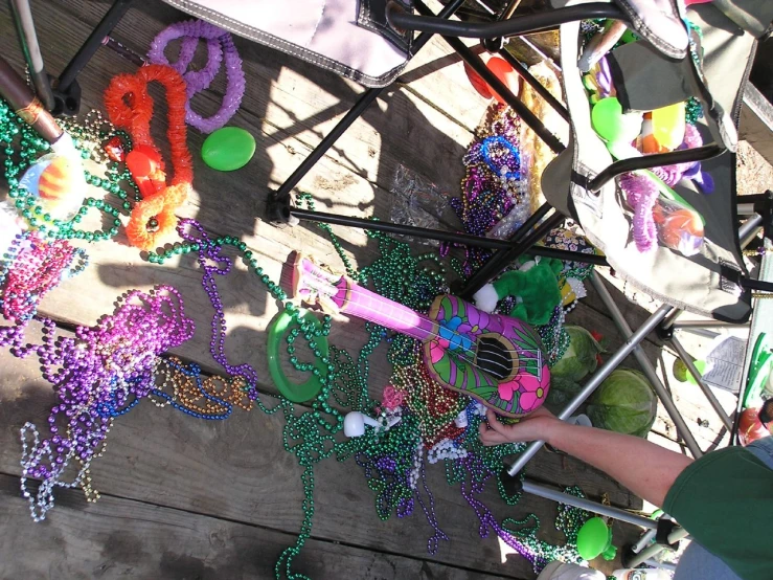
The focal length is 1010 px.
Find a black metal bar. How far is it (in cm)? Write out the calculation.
Position in the image: (444, 237)
Edges: (290, 212), (607, 265)
Span in the image = sqrt((607 - 290)^2 + (265 - 212)^2) = 321 px
Actual span: about 63.8 cm
Depth = focal length * actual span / span in the image = 1010 * 63.8 / 321 = 200.7 cm
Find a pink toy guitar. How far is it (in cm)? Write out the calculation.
Position in the image: (448, 339)
Edges: (295, 270), (548, 385)
Span in the image = sqrt((548 - 295)^2 + (385 - 270)^2) = 278 px
Actual span: about 57.1 cm
Depth = focal length * actual span / span in the image = 1010 * 57.1 / 278 = 207.4 cm
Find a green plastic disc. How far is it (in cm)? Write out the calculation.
Position in the image: (276, 361)
Edges: (286, 310), (302, 402)
Span in the image = sqrt((302 - 286)^2 + (402 - 310)^2) = 93 px
Actual span: about 18.1 cm
Depth = focal length * actual span / span in the image = 1010 * 18.1 / 93 = 196.6 cm
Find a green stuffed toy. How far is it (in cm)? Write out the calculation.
Position in the image: (526, 291)
Edges: (475, 304), (558, 283)
Span in the image = sqrt((558 - 475)^2 + (304 - 283)^2) = 86 px
Actual span: about 18.8 cm
Depth = focal length * actual span / span in the image = 1010 * 18.8 / 86 = 220.8 cm
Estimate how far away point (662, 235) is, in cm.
189.7
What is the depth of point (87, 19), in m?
1.824
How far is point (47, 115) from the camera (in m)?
1.667
